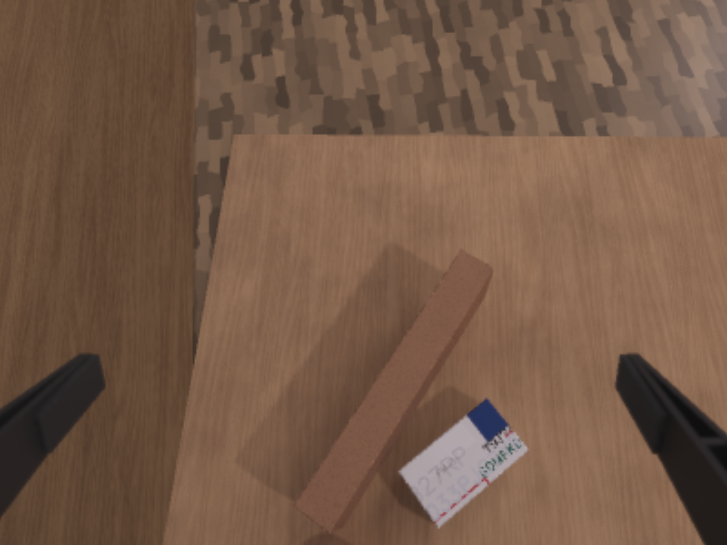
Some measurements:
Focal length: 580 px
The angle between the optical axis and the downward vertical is 21°.
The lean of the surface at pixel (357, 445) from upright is 90°.
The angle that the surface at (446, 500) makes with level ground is 0°.
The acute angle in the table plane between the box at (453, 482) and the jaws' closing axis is 37°.
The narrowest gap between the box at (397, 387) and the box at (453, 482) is 1 centimeter.
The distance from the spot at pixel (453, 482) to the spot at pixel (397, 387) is 6 centimeters.
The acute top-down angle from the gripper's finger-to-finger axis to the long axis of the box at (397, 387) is 57°.
